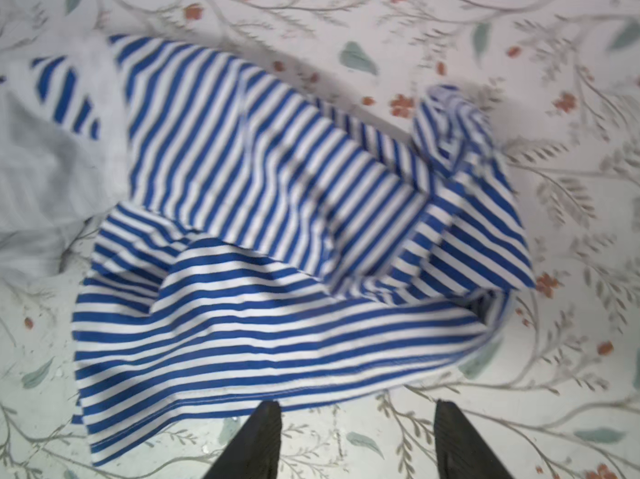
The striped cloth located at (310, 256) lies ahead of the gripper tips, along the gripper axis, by 8.9 cm.
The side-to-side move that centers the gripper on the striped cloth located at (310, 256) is 2.7 cm left.
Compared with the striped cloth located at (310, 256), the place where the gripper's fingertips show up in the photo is lower.
